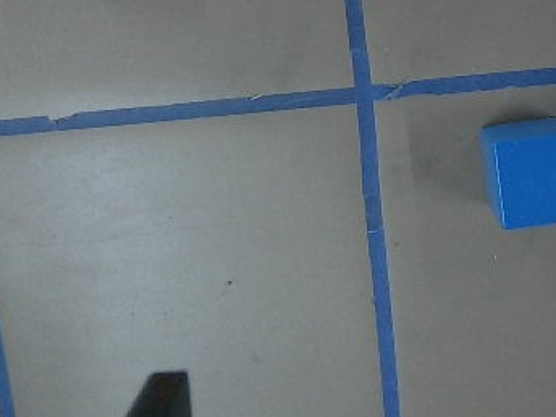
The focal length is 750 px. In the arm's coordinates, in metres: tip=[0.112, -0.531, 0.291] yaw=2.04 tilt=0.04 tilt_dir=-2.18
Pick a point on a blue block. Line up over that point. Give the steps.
Blue block: pixel (537, 173)
Spot straight below the gripper: (389, 171)
Error right in the picture ≈ 0.077 m
Error up in the picture ≈ 0.004 m
Picture right, in the arm's axes = (cos(yaw), sin(yaw)) = (cos(2.04), sin(2.04)) = (-0.452, 0.892)
Picture up, in the arm's axes = (-sin(yaw), cos(yaw)) = (-0.892, -0.452)
Move = error right × picture right + error up × picture up = 0.077 × (-0.452, 0.892) + 0.004 × (-0.892, -0.452) = (-0.038, 0.067) m
Goal = tip + move = (0.112, -0.531) + (-0.038, 0.067) = (0.074, -0.464) m
Distance to move = √((-0.038)² + 0.067²) = 0.077 m
Already lined up (within 0.02 m)? 0.077 ≥ 0.02, so no
